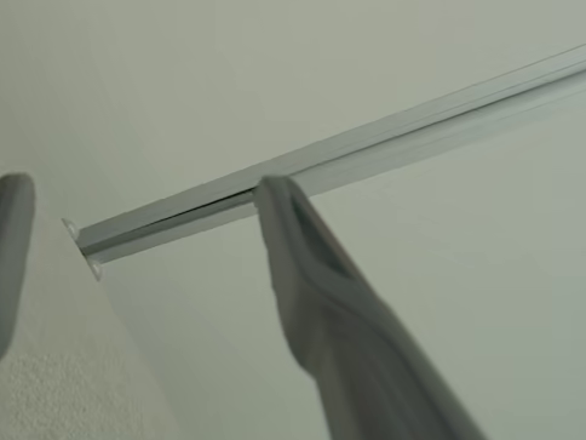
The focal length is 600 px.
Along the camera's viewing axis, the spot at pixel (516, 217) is 802 millimeters out.
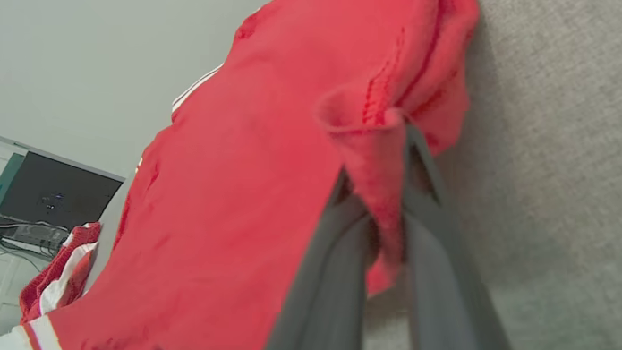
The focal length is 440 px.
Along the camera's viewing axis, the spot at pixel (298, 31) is 287 millimeters out.
